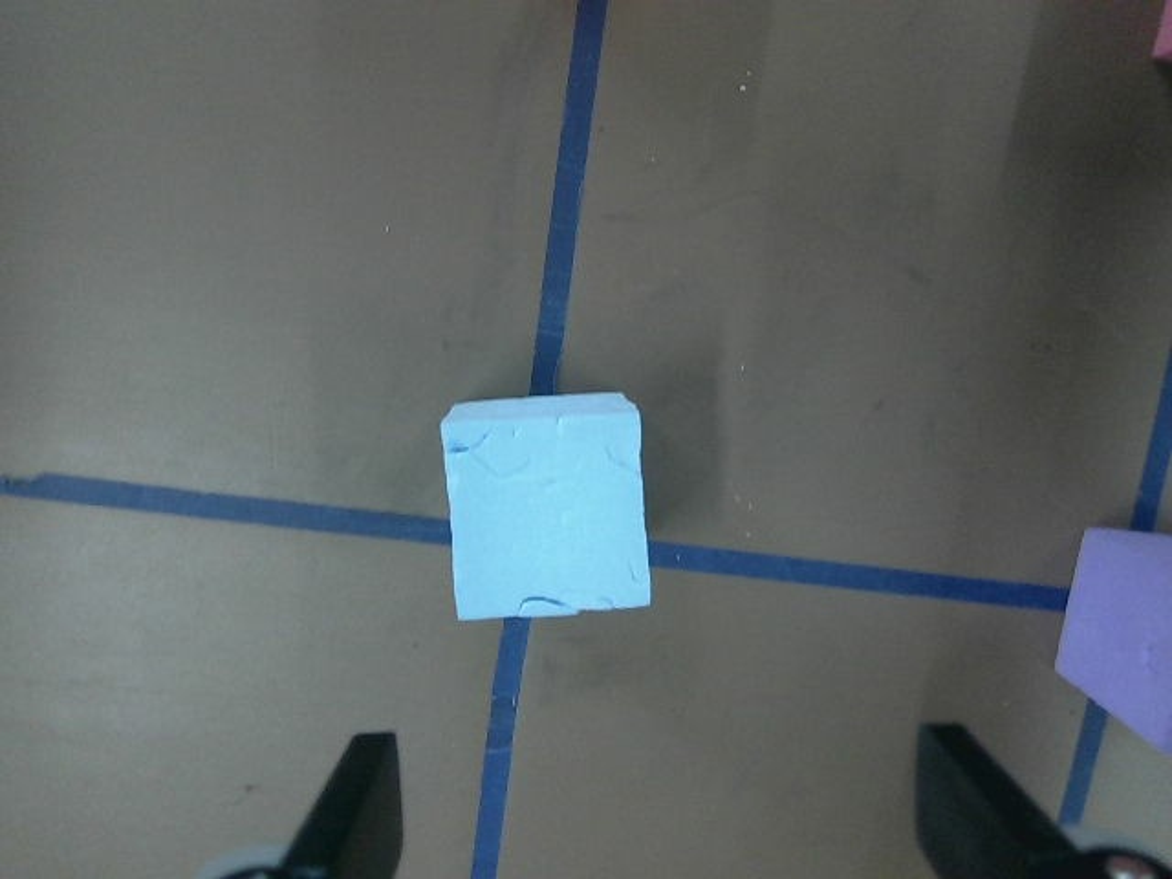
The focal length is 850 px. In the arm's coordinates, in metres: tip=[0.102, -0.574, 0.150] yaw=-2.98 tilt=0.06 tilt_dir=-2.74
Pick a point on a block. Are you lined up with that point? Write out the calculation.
Block: pixel (542, 467)
Spot straight below the gripper: (609, 600)
Error right in the image ≈ -0.019 m
Error up in the image ≈ 0.042 m
Image right, in the arm's axes = (cos(yaw), sin(yaw)) = (cos(-2.98), sin(-2.98)) = (-0.987, -0.161)
Image up, in the arm's axes = (-sin(yaw), cos(yaw)) = (0.161, -0.987)
Move = error right × image right + error up × image up = -0.019 × (-0.987, -0.161) + 0.042 × (0.161, -0.987) = (0.026, -0.038) m
Goal = tip + move = (0.102, -0.574) + (0.026, -0.038) = (0.128, -0.612) m
Length of the move = √(0.026² + (-0.038)²) = 0.046 m
Lined up (within 0.02 m)? 0.046 ≥ 0.02, so no
